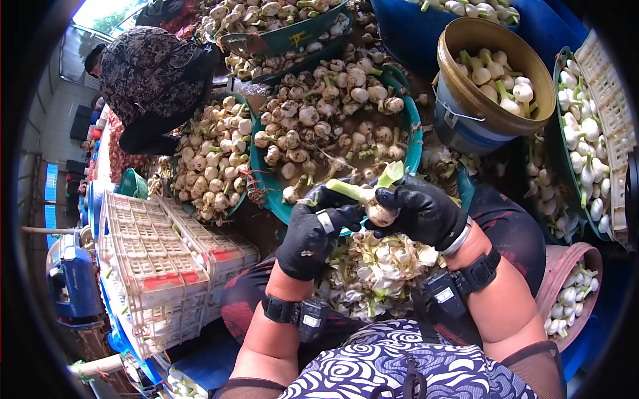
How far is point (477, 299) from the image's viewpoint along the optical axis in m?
0.185

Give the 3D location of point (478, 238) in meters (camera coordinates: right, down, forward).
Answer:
(0.178, 0.048, 0.195)

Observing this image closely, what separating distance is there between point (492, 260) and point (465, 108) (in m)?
0.340

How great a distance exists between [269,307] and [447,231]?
25.5 centimetres

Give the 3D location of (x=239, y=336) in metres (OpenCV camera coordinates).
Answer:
(-0.174, 0.265, 0.298)

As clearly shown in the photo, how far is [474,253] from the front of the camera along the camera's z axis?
193 millimetres

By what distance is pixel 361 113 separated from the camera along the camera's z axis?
0.624 m

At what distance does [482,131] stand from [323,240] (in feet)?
1.558

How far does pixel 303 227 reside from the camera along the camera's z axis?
0.797 feet

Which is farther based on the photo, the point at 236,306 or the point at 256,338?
the point at 236,306

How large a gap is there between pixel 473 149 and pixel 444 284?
50.8cm

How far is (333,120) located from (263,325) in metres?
0.572

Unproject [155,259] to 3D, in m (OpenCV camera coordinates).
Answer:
(-0.498, 0.175, 0.403)

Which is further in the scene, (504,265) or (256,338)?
(256,338)

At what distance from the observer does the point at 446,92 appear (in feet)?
1.339

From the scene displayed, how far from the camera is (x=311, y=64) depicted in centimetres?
64.3

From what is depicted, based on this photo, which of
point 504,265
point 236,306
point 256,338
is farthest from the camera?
point 236,306

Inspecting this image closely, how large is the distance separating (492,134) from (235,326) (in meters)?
0.708

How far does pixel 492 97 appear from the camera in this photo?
1.243 feet

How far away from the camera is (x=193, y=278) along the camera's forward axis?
0.464 metres

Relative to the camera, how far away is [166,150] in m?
0.926

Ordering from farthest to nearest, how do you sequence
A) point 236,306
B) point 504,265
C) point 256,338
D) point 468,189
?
point 468,189 > point 236,306 > point 256,338 > point 504,265
